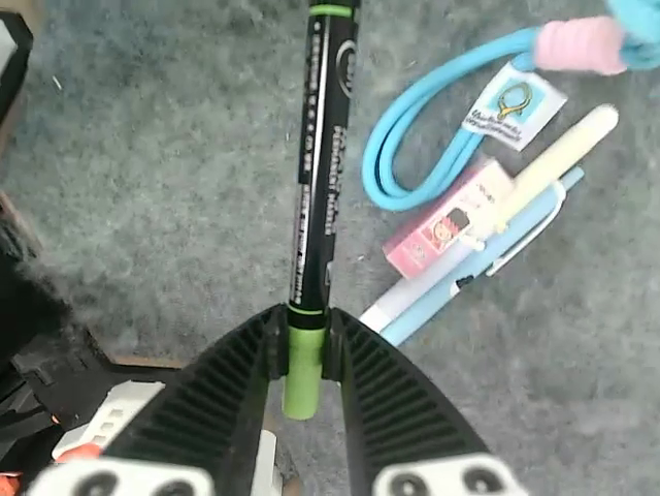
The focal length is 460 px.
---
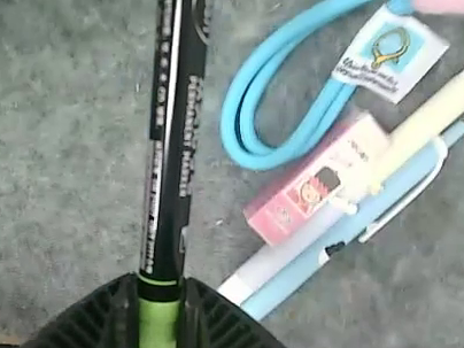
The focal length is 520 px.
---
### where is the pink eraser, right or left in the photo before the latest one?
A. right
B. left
A

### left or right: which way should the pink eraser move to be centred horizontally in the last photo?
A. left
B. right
A

